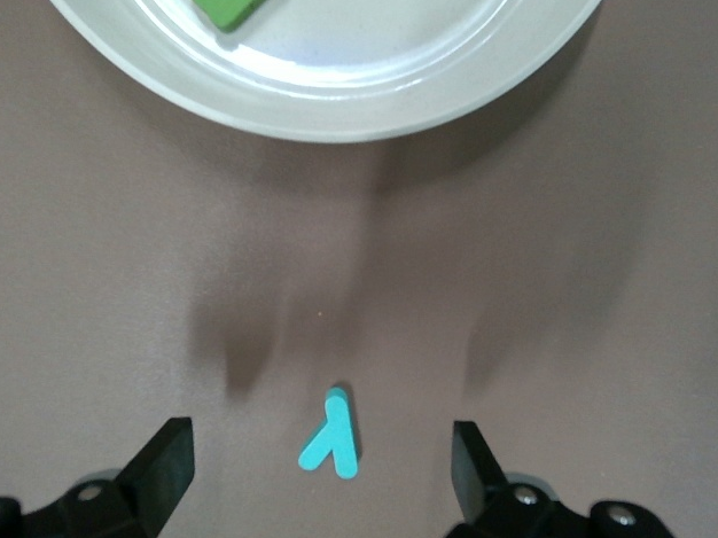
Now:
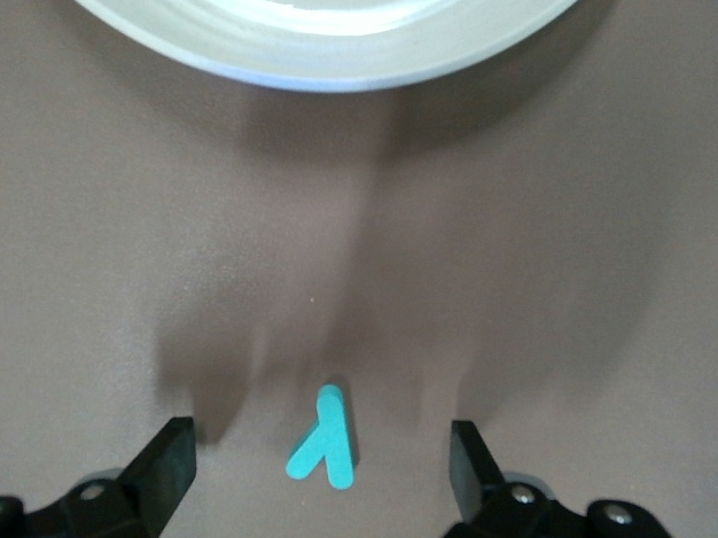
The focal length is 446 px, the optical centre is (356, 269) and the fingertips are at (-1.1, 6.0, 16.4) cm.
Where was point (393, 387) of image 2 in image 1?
[393, 388]
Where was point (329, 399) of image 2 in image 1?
[336, 400]
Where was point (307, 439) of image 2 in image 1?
[317, 435]
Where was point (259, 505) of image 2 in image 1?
[274, 493]
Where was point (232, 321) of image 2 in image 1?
[249, 333]
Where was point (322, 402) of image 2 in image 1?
[330, 403]
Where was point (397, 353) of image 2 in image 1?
[396, 359]
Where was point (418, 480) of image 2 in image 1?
[418, 470]
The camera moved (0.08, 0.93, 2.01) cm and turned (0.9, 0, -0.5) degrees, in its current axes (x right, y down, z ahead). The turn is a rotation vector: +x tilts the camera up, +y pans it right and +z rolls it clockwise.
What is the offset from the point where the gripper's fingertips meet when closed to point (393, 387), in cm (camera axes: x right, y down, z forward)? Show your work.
Match in image 1: (393, 388)
Lens distortion: small
Without the rotation = (393, 388) rotated by (-0.9, 0, 0.5) degrees = (392, 396)
Parallax in y = 396 − 387 = 9 px, too small to triangulate
Estimated depth ≈ 15.4 cm
Right of the camera = (x − centre x) × depth ÷ focal length = (393 − 356) × 15.4 ÷ 446 = 1.3 cm
Down from the camera = (y − centre y) × depth ÷ focal length = (387 − 269) × 15.4 ÷ 446 = 4.1 cm
From the fingertips = (right, down, depth) − fingertips = (1.3, 4.1, 15.4) − (-1.1, 6.0, 16.4) = (2.4, -1.9, -1.0) cm
Is that point where the fingertips would close? no
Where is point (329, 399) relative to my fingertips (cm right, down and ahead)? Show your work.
Match in image 1: (336, 400)
Lens distortion: small
Without the rotation = (336, 400) rotated by (-0.9, 0, 0.5) degrees = (335, 407)
Parallax in y = 407 − 399 = 8 px, too small to triangulate
Estimated depth ≈ 14.7 cm
Right of the camera = (x − centre x) × depth ÷ focal length = (329 − 356) × 14.7 ÷ 446 = -0.9 cm
Down from the camera = (y − centre y) × depth ÷ focal length = (399 − 269) × 14.7 ÷ 446 = 4.3 cm
From the fingertips = (right, down, depth) − fingertips = (-0.9, 4.3, 14.7) − (-1.1, 6.0, 16.4) = (0.2, -1.7, -1.7) cm
Is that point where the fingertips would close? no
